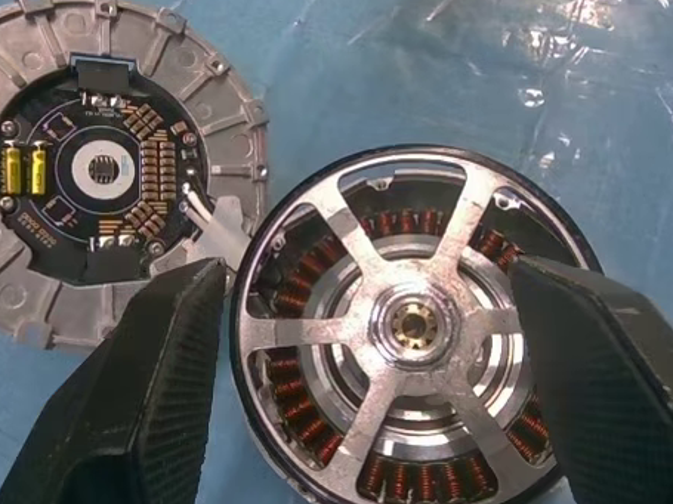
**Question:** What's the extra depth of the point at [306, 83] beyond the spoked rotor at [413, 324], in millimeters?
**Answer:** Estimated 101 mm.

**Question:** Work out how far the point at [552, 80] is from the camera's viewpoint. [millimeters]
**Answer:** Approximately 220 mm.

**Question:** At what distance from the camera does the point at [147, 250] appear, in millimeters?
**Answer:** The camera is 138 mm from the point at [147, 250].

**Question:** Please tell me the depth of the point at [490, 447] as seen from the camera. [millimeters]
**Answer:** Around 121 mm.

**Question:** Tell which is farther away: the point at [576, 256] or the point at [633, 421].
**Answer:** The point at [576, 256], by depth.

